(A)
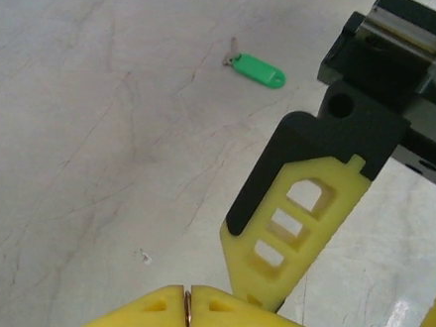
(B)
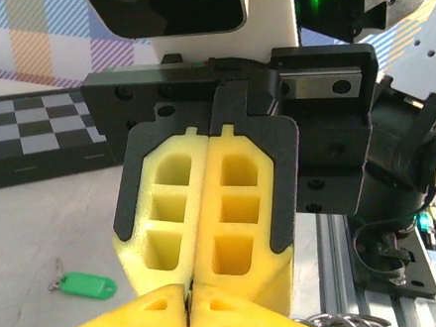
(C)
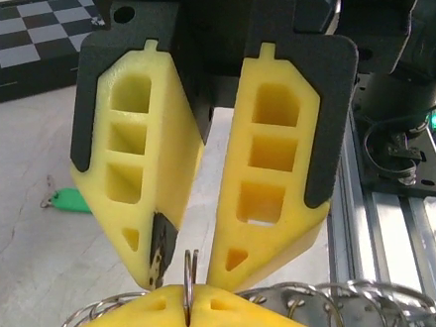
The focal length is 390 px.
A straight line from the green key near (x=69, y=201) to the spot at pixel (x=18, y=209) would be 42 millimetres long.
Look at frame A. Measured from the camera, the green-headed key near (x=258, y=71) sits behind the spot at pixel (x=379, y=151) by 240 millimetres.
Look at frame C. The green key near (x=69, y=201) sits 304 millimetres from the camera.
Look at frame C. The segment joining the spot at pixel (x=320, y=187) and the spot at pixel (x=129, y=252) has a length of 50 millimetres.
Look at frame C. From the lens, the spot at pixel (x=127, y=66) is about 100 millimetres away.
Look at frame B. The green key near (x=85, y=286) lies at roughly 320 millimetres from the camera.
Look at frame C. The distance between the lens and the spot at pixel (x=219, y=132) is 390 millimetres.
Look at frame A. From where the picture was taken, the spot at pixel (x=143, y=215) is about 259 millimetres away.
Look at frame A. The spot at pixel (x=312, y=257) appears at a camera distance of 103 millimetres.
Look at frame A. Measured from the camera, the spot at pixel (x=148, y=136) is 292 millimetres away.
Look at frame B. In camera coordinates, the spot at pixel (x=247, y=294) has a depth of 96 millimetres.
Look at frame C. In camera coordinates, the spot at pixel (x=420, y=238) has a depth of 311 millimetres.
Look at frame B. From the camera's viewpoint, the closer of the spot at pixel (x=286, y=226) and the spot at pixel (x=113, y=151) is the spot at pixel (x=286, y=226).
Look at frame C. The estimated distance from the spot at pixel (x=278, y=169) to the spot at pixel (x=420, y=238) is 260 millimetres.
